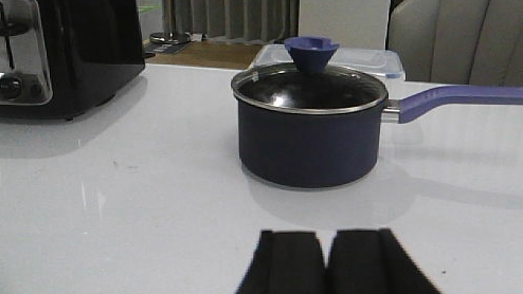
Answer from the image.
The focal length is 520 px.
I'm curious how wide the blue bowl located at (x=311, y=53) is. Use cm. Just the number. 4.6
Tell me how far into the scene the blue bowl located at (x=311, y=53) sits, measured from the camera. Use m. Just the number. 0.549
